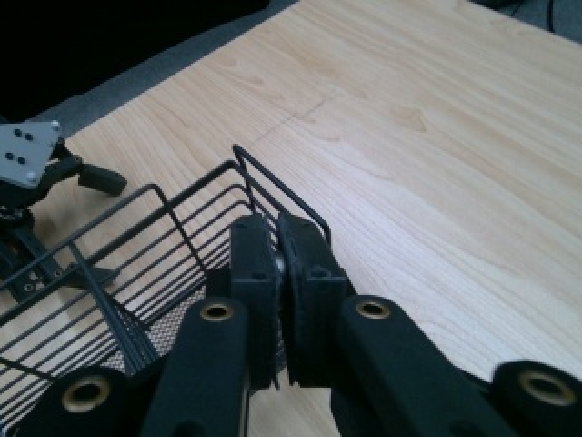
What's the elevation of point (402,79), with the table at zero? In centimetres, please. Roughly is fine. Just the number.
0
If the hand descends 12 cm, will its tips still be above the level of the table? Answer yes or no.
yes
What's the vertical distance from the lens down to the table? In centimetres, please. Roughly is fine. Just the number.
28
